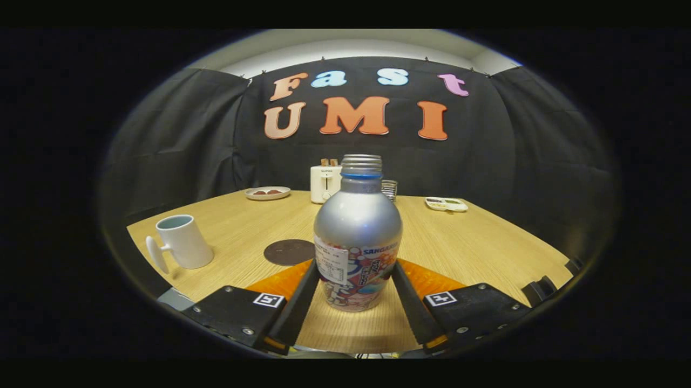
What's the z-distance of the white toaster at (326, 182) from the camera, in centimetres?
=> Approximately 69.3 centimetres.
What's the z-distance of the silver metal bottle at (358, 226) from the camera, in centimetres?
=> Approximately 10.7 centimetres.
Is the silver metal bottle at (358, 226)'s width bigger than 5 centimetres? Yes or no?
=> Yes.
